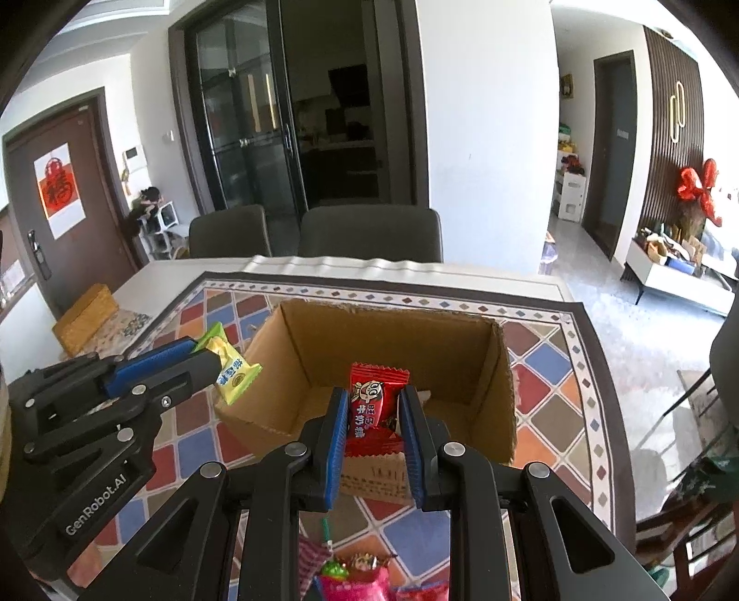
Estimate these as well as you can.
Does point (446, 298) appear deeper in the image than point (208, 253)? Yes or no? -> no
Does point (189, 167) appear deeper in the image than point (591, 336)? Yes or no? -> yes
Does point (536, 272) appear deeper in the image than point (178, 251)? Yes or no? -> no
Estimate the distance from the camera to point (462, 184). Give it in inches. A rough figure will do. -> about 45 inches
Based on this photo, what's the distance between point (446, 298) and point (536, 272)? Give it in inches. A rough figure will do. -> about 43 inches
Taking depth into account, what's the distance between point (462, 184) and point (591, 336)? Give it in inches. A rough figure will do. -> about 39 inches
